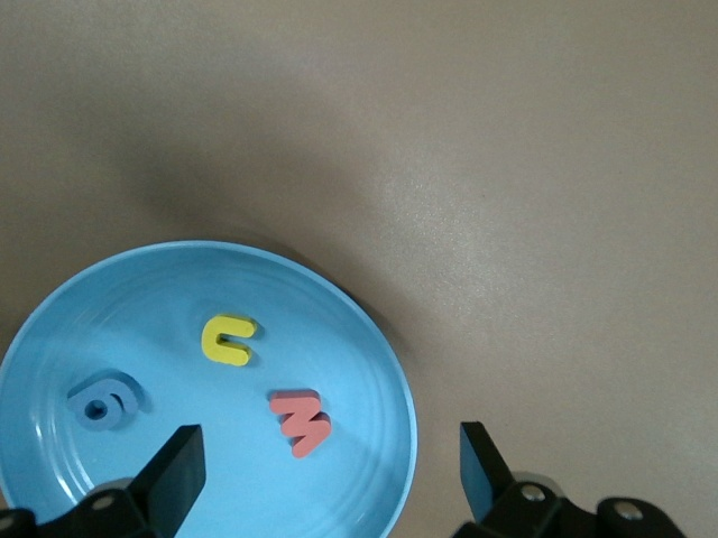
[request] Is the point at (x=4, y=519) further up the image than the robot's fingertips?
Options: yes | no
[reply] no
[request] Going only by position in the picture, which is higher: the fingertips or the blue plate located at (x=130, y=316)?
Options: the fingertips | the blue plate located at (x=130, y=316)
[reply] the blue plate located at (x=130, y=316)
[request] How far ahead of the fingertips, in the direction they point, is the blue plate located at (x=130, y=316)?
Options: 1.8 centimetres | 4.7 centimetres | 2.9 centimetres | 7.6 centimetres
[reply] 4.7 centimetres
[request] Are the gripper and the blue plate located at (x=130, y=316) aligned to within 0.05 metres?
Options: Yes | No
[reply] No
